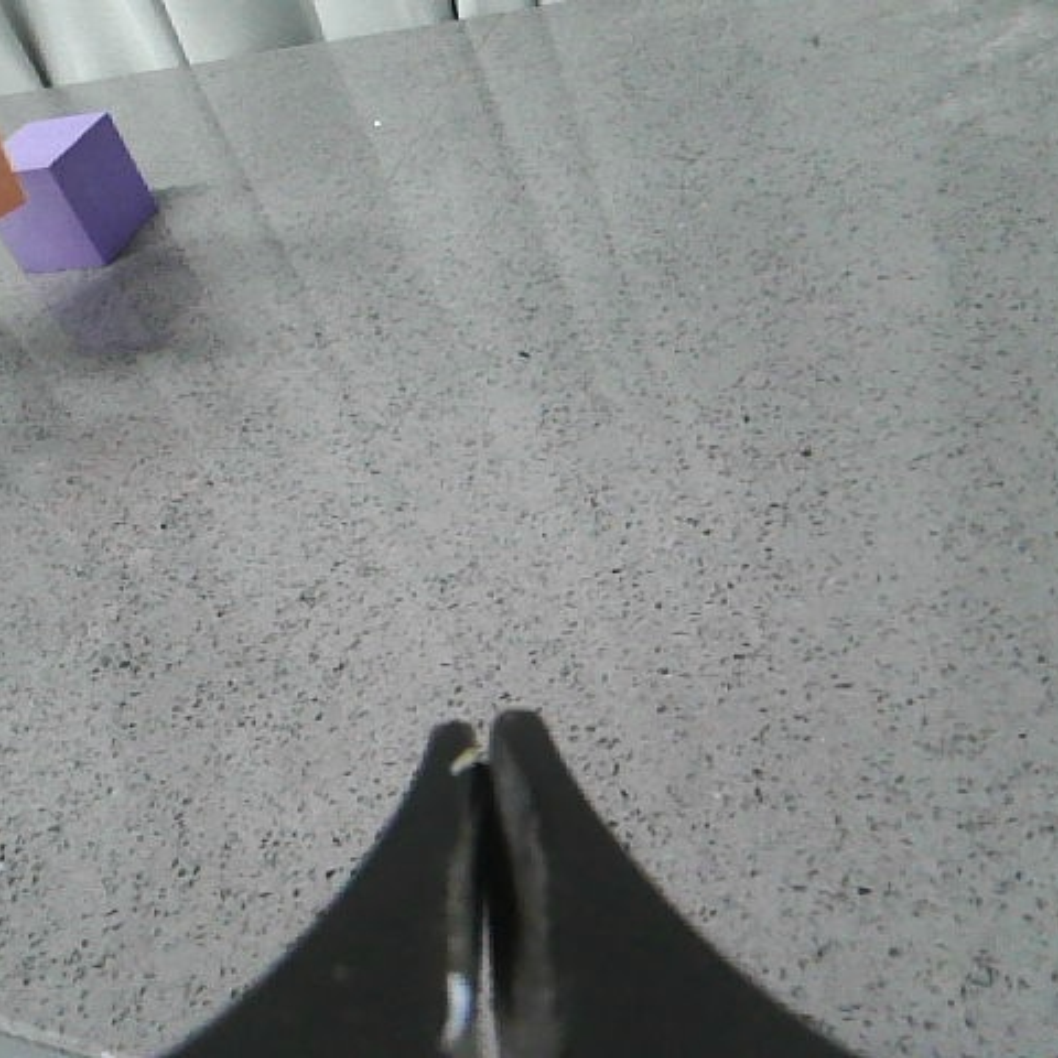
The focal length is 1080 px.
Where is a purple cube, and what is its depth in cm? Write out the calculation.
Pixel: (89, 197)
Opposite edges: (28, 124), (103, 264)
Apparent span = √((103 - 28)² + (264 - 124)²) = 159 px
Physical span ≈ 8.7 cm
Depth = focal length × physical span / apparent span = 1080 × 8.7 / 159 = 59.1 cm
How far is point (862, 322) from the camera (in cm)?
38.4
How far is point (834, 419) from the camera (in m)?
0.353
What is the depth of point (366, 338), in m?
0.467
